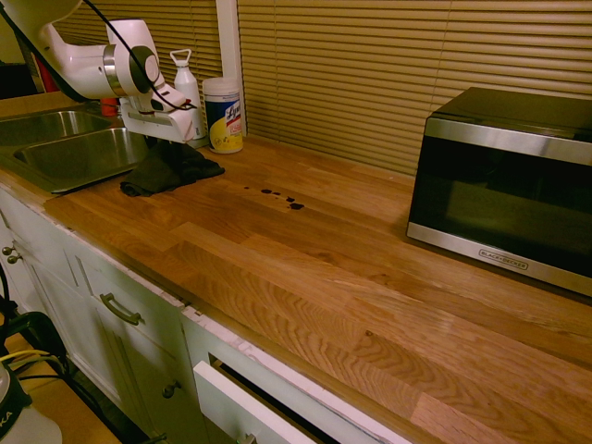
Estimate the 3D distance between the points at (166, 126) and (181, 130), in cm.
4.7
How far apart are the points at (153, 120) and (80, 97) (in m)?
0.169
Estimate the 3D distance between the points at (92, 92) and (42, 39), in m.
0.126
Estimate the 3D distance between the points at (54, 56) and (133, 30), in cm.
15.9
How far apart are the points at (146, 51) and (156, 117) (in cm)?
16.8
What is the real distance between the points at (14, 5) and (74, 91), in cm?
20.0
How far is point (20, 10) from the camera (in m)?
0.502
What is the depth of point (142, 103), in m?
0.793
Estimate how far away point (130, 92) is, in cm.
70.4
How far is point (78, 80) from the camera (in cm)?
67.2
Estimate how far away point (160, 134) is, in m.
0.861
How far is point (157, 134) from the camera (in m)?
0.866
